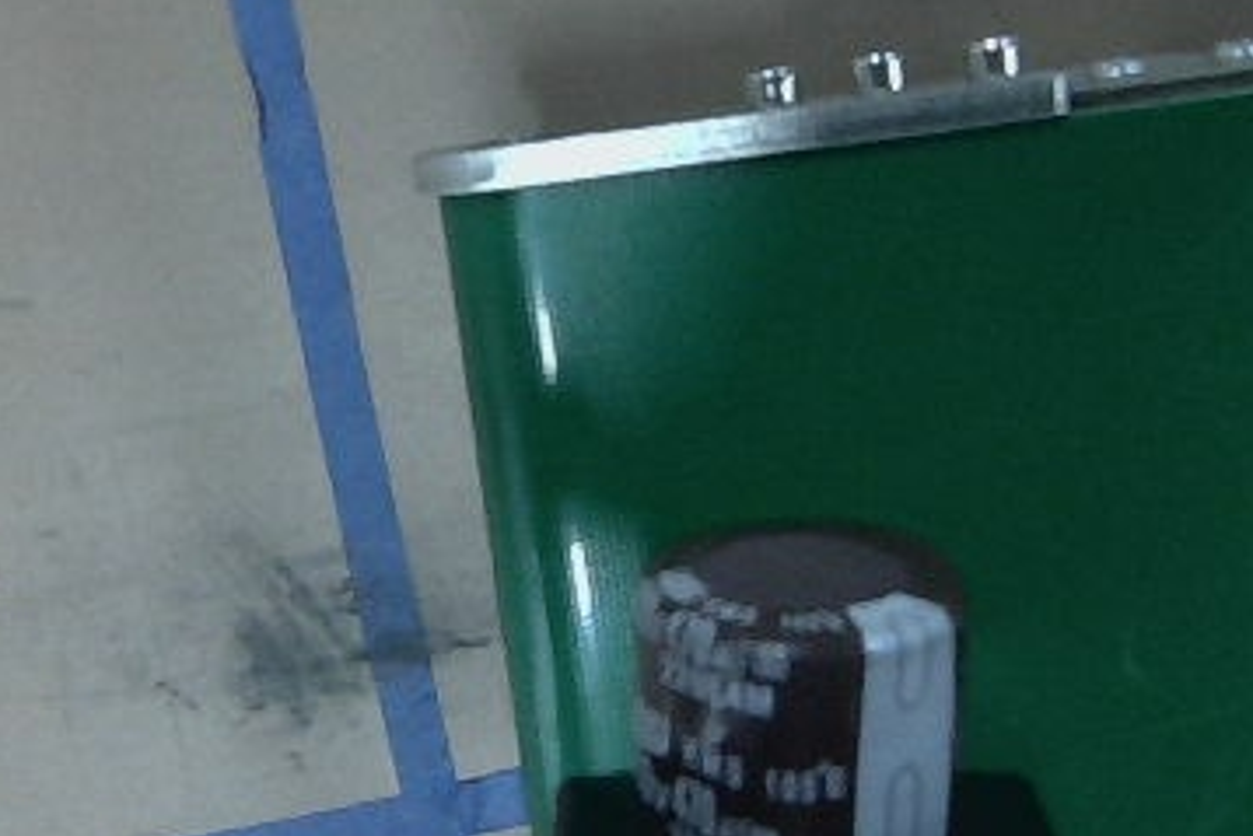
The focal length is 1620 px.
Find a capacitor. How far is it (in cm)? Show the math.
Pixel: (799, 648)
Edge pixels: (647, 828), (944, 830)
Apparent size = √((944 - 647)² + (830 - 828)²) = 297 px
Actual size ≈ 2.7 cm
Depth = focal length × actual size / apparent size = 1620 × 2.7 / 297 = 14.7 cm
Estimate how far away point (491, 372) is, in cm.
21.0
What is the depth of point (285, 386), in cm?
27.7
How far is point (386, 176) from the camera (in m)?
0.273
